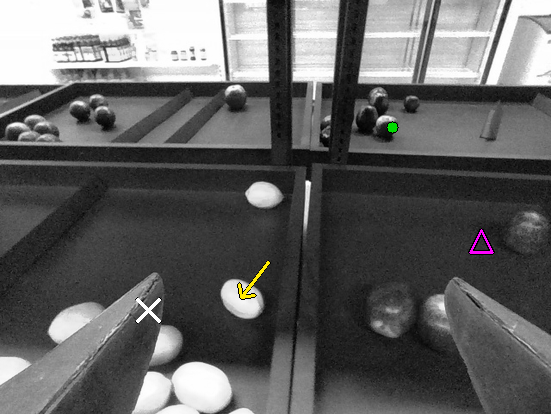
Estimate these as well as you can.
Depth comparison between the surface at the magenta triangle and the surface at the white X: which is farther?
The surface at the magenta triangle
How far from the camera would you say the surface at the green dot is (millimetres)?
Roughly 1135 mm
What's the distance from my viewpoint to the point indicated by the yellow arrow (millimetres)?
Roughly 550 mm
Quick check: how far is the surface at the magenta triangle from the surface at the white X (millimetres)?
Roughly 793 mm
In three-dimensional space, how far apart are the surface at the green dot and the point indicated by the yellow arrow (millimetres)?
Roughly 843 mm
